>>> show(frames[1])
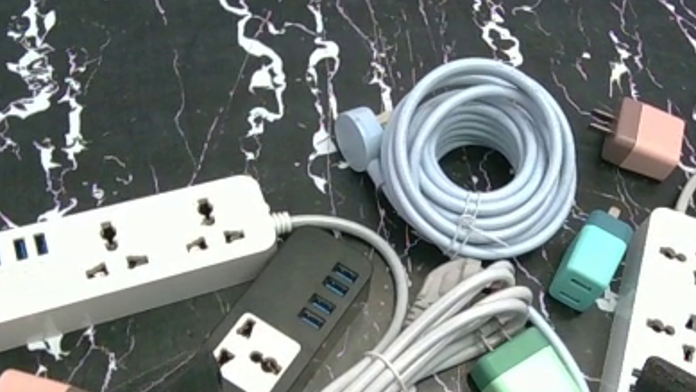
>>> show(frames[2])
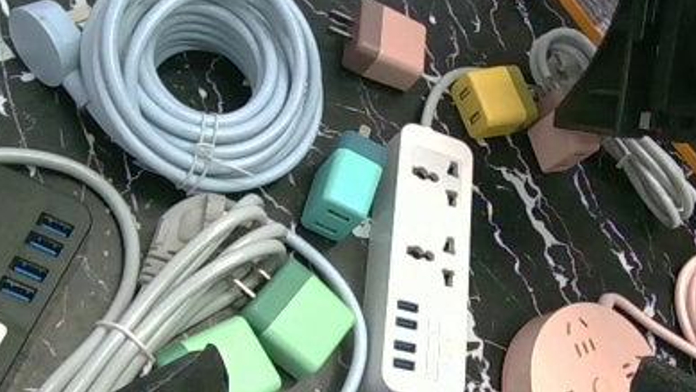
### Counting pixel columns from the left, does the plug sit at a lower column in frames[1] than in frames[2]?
no

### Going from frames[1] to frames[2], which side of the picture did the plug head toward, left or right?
left

